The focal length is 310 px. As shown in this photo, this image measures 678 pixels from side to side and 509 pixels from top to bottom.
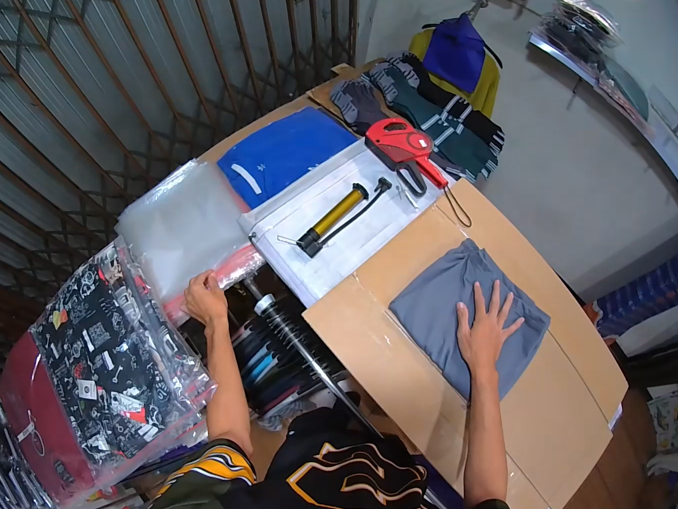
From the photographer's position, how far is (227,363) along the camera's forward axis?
1.644 feet

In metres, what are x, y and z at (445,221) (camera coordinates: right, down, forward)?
(0.238, -0.075, 0.653)

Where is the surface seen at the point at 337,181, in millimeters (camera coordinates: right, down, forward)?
(-2, -169, 696)

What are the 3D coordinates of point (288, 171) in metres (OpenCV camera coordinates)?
(-0.131, -0.222, 0.795)

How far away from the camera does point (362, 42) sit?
62.87 inches

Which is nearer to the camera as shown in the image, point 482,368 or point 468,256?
point 482,368

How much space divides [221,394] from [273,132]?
73.8cm

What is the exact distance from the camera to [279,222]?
0.641 m

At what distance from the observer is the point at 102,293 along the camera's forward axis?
448 mm

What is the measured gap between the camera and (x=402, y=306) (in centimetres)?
57.2

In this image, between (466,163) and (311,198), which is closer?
(311,198)

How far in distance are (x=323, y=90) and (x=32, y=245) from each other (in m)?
1.713

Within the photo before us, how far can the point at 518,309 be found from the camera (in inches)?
21.34

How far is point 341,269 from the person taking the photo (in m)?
0.617

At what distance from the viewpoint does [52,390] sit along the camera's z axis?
0.365 meters

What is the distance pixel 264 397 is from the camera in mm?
791

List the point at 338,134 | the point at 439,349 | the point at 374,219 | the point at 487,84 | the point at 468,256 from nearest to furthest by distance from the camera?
the point at 439,349 < the point at 468,256 < the point at 374,219 < the point at 338,134 < the point at 487,84

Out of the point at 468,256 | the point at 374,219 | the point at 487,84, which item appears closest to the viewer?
the point at 468,256

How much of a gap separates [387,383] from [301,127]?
2.421 feet

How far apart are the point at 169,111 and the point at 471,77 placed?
1.392 metres

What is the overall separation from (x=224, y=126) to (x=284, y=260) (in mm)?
1353

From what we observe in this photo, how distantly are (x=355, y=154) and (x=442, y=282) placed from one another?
0.370m

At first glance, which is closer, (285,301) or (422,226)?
(422,226)
